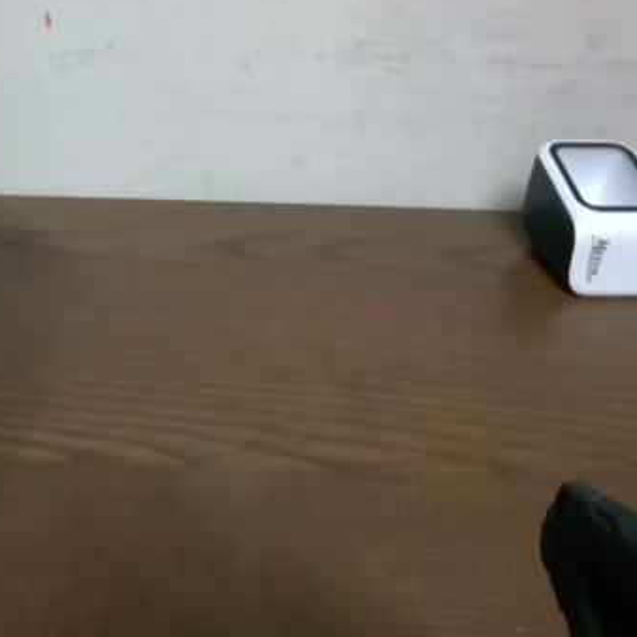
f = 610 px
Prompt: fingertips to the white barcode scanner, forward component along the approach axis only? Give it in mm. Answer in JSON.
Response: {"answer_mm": 352}

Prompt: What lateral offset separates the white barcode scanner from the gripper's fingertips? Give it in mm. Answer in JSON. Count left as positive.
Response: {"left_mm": -265}

